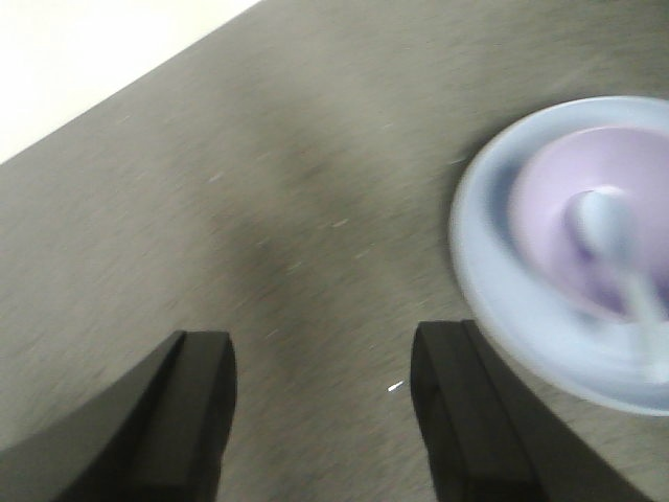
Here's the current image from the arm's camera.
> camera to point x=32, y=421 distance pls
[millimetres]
423
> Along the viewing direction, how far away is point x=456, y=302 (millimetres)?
380
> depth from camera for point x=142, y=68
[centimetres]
53.4
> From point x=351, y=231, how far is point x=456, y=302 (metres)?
0.099
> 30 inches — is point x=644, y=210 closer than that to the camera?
yes
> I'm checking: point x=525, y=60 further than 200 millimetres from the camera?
yes
